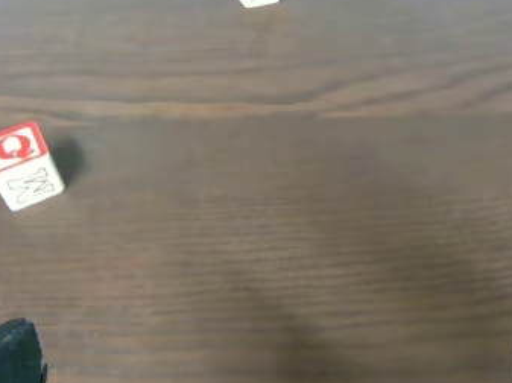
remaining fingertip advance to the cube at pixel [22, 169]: 16 cm
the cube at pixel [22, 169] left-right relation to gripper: left
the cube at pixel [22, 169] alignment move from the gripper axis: left 13 cm, then down 3 cm
